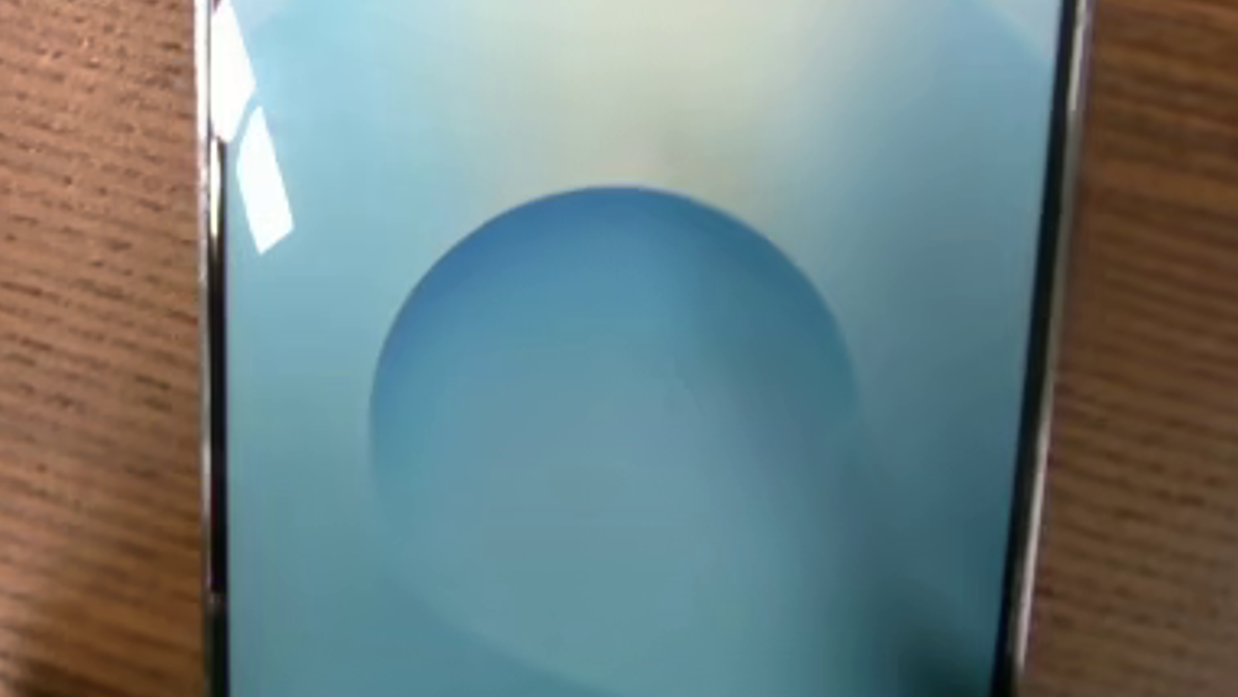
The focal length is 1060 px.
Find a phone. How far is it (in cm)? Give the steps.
Location: (646, 102)
Opposite edges: (205, 408), (1045, 408)
Size in the image = 1045 - 205 = 840 px
Actual size ≈ 7.2 cm
Depth = focal length * actual size / size in the image = 1060 * 7.2 / 840 = 9.1 cm
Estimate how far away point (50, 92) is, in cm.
9.6
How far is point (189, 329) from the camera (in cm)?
9.8
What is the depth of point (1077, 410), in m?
0.093
